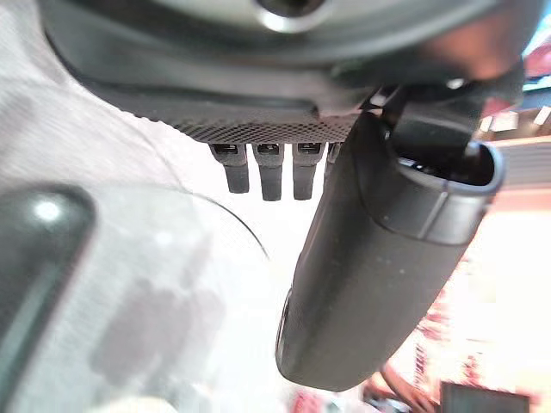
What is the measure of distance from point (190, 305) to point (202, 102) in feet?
0.965

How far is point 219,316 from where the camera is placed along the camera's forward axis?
1.142 ft

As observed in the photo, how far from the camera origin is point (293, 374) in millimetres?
93

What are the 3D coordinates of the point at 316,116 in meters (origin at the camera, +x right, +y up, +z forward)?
(0.007, 0.026, 0.066)

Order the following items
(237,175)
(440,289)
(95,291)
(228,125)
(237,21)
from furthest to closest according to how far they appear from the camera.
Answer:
(95,291) → (237,175) → (228,125) → (440,289) → (237,21)

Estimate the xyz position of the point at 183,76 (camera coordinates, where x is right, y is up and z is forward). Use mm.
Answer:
(-20, 27, 50)

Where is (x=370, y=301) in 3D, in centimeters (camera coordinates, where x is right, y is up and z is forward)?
(2.0, -2.0, 6.2)

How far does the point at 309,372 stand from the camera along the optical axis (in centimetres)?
8.8

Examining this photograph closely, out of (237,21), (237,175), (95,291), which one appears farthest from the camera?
(95,291)

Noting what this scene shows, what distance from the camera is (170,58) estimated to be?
0.046 metres

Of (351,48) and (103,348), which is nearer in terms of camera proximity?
(351,48)

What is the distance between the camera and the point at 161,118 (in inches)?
2.69

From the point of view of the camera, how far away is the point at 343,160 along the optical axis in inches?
2.38

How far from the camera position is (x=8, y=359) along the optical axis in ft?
0.527

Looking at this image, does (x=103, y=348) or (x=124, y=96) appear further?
(x=103, y=348)

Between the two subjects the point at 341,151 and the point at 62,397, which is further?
the point at 62,397

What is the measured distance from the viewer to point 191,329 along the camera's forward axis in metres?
0.307

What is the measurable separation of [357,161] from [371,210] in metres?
0.011

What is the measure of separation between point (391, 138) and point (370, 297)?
0.036m

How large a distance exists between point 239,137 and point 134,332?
237mm

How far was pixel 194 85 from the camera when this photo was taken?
0.052 meters
